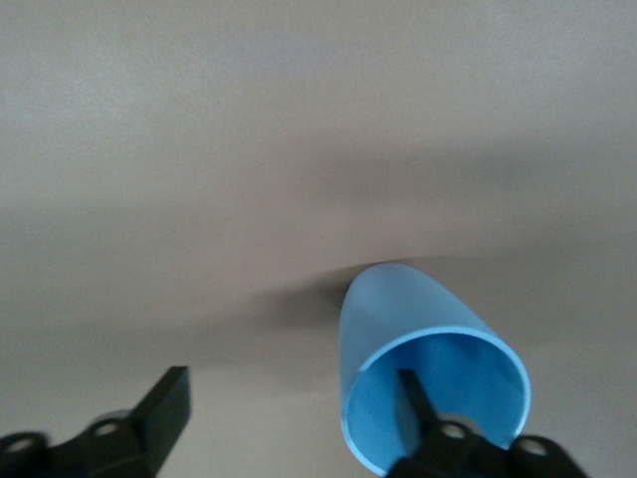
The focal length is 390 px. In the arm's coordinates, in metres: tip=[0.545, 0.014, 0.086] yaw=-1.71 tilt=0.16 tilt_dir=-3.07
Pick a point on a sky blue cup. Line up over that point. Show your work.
Sky blue cup: at (403, 321)
Going straight down, the gripper lands at: (298, 295)
Offset right in the picture ~ 0.045 m
Offset up in the picture ~ 0.027 m, after correcting for the viewing angle (in raw pixels, the point is below the landing spot)
Picture right, in the arm's axes = (cos(yaw), sin(yaw)) = (cos(-1.71), sin(-1.71)) = (-0.139, -0.990)
Picture up, in the arm's axes = (-sin(yaw), cos(yaw)) = (0.990, -0.139)
Move = offset right * picture right + offset up * picture up = 0.045 * (-0.139, -0.990) + 0.027 * (0.990, -0.139) = (0.020, -0.048) m
Target = tip + move = (0.545, 0.014) + (0.020, -0.048) = (0.565, -0.034) m
Distance to move = sqrt(0.020**2 + (-0.048)**2) = 0.052 m
Lined up before moving (within 0.02 m)? 0.052 >= 0.02, so no
